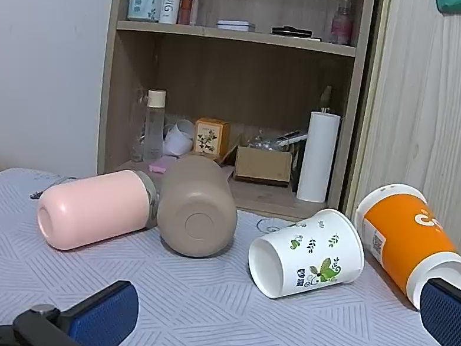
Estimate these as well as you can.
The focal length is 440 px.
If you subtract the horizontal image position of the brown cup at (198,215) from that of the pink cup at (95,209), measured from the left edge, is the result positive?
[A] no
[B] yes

A

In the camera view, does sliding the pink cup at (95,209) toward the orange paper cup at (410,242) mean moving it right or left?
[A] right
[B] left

A

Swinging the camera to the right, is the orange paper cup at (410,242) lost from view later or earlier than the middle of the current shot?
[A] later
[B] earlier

A

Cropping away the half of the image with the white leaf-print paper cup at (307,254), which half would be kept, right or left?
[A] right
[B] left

B

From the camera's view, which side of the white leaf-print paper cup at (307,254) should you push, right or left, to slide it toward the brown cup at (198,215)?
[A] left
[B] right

B

